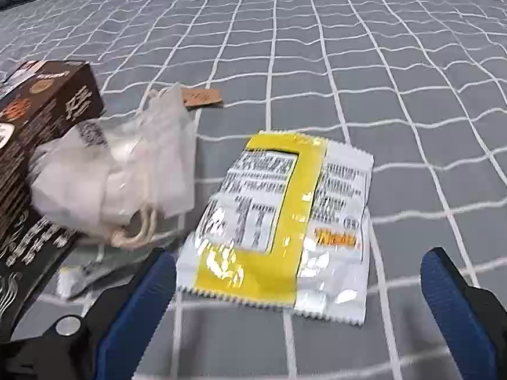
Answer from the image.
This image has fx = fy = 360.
(1) What distance separates the yellow-and-white sachet seen at [286, 223] from the camera? No need to be exact.
Solution: About 16 centimetres.
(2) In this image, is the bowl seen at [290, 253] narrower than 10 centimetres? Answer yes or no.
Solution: I don't see any bowl in this image.
